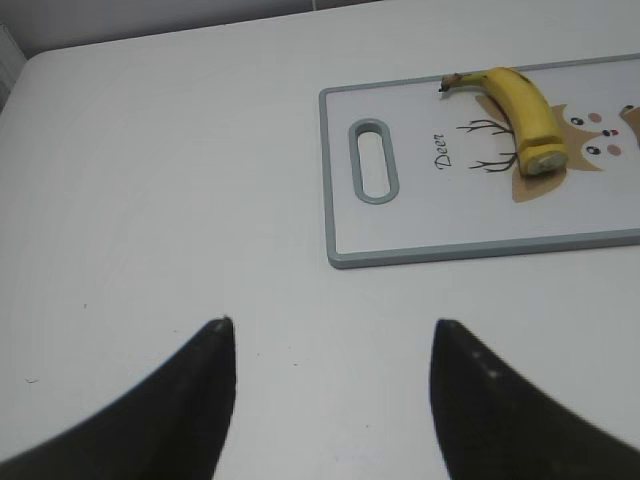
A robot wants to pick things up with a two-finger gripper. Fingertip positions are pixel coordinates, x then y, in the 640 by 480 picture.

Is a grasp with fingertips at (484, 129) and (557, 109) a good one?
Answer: Yes

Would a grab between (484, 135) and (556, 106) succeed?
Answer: Yes

